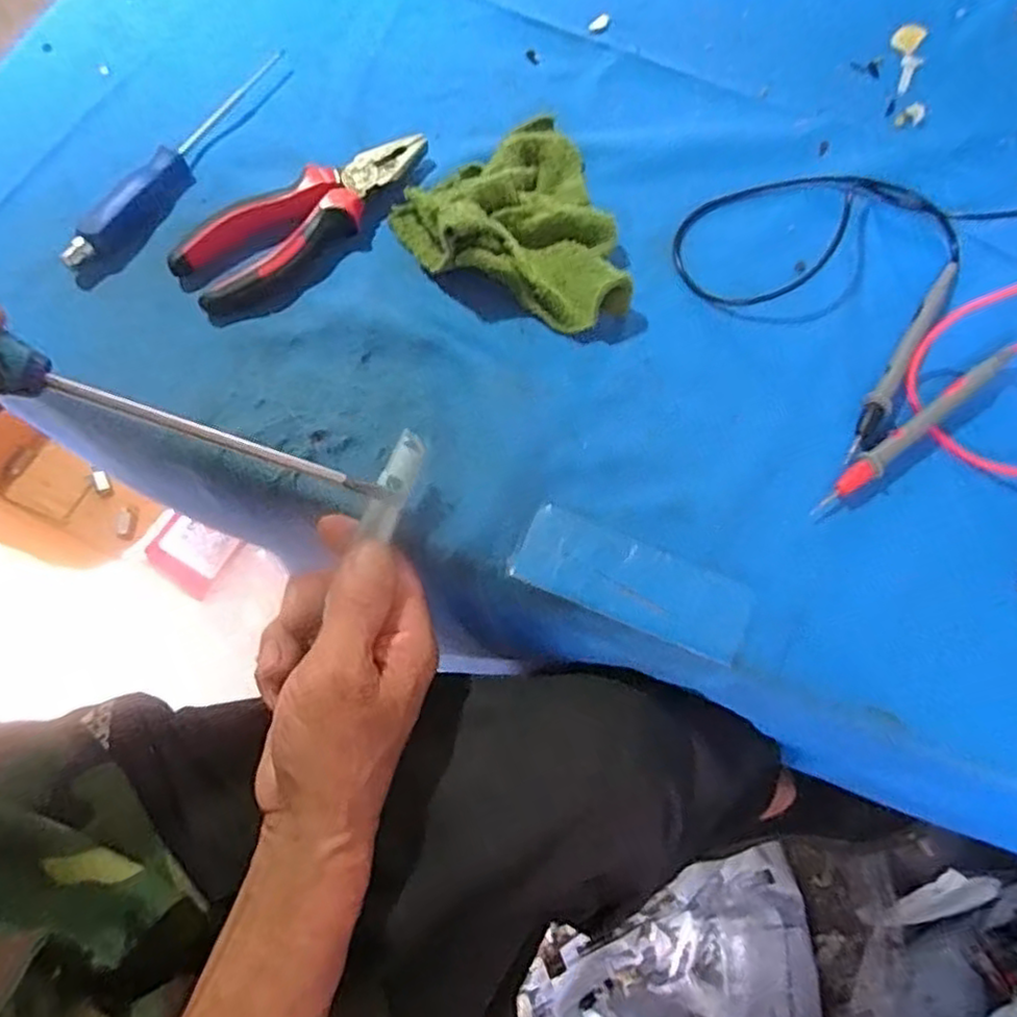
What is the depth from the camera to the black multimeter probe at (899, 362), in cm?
38.3
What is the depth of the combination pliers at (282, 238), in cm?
40.6
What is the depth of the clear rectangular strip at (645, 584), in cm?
34.3
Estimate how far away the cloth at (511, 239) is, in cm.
39.6
